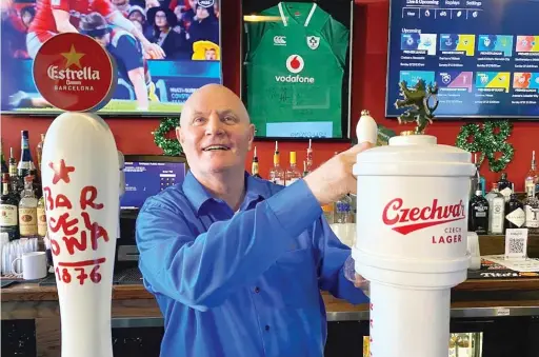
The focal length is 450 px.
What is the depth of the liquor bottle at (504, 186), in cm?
252.0
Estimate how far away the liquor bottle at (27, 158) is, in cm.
240.0
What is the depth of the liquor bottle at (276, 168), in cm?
252.3
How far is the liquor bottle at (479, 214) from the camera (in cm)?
238.1
